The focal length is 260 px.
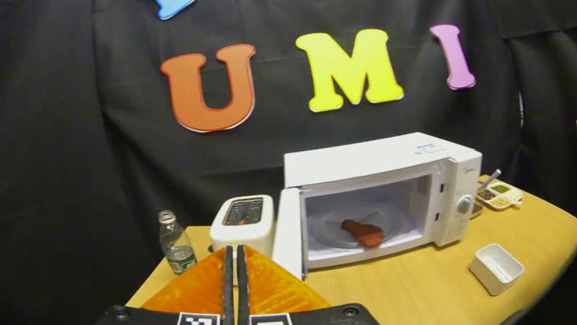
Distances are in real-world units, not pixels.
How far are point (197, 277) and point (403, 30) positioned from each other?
1.005 metres

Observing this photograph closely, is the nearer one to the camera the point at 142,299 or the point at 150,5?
the point at 142,299

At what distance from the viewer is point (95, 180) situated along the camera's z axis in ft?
2.021

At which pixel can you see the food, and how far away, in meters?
[364,232], 0.539 meters

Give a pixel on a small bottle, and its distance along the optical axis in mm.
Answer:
(175, 243), 409 mm

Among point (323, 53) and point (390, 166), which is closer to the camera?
point (390, 166)

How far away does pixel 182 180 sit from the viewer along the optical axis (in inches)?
29.69

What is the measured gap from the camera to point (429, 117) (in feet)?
2.677

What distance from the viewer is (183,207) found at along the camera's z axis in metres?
0.794

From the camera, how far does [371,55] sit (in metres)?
0.770

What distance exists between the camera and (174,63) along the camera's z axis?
0.686 m

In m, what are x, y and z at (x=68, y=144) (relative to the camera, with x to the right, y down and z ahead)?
(-0.630, -0.038, 0.536)

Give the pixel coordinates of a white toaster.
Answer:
(245,220)

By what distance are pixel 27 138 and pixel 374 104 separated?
3.518 feet

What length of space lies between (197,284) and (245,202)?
469 mm

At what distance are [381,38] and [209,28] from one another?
59.5cm

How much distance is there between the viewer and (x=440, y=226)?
0.469m

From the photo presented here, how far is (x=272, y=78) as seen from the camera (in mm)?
746

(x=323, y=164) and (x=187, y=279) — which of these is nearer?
(x=187, y=279)

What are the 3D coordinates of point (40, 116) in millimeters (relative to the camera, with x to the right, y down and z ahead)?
(-679, -121, 443)
